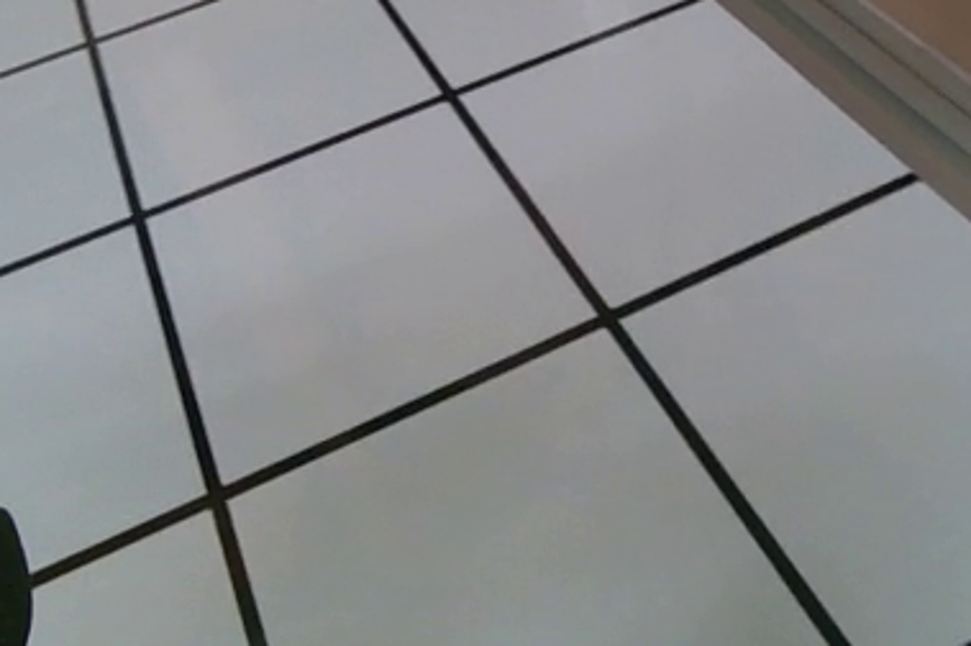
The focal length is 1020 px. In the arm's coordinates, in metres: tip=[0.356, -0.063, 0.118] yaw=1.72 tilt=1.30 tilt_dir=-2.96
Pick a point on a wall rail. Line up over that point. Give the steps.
Wall rail: at (900, 73)
Where the gripper would land: below the image
Gap right in the image ≈ 0.110 m
Gap up in the image ≈ 0.205 m
Image right, in the arm's axes = (cos(yaw), sin(yaw)) = (cos(1.72), sin(1.72)) = (-0.149, 0.989)
Image up, in the arm's axes = (-sin(yaw), cos(yaw)) = (-0.989, -0.149)
Move = gap right × image right + gap up × image up = 0.110 × (-0.149, 0.989) + 0.205 × (-0.989, -0.149) = (-0.219, 0.078) m
New position = tip + move = (0.356, -0.063) + (-0.219, 0.078) = (0.137, 0.015) m
Distance to move = √((-0.219)² + 0.078²) = 0.232 m
Lined up to begin with (within 0.02 m)? 0.232 ≥ 0.02, so no
